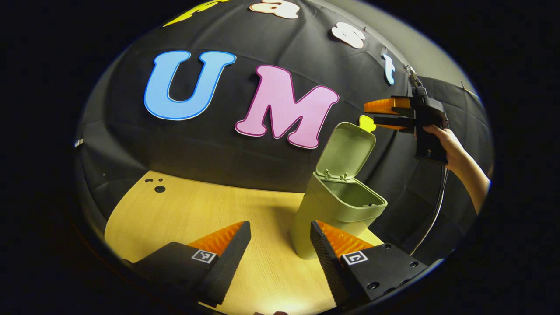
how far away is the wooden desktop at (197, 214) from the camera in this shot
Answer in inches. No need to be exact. approximately 16 inches
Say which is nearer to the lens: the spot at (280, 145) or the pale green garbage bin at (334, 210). the pale green garbage bin at (334, 210)
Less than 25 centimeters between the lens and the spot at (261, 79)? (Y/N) N
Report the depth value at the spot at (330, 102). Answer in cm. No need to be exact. approximately 51 centimeters
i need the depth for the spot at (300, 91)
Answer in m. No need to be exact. approximately 0.46 meters
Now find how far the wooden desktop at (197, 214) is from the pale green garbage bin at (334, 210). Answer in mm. approximately 456 millimeters
